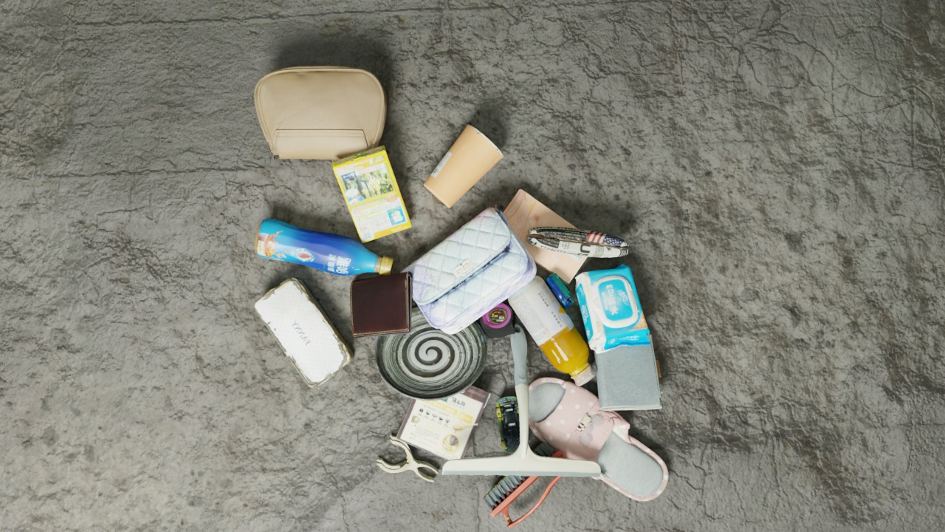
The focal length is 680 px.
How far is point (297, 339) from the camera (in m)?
1.061
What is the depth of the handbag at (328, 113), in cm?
109.2
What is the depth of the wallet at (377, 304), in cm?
107.7
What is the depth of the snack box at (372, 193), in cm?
108.4
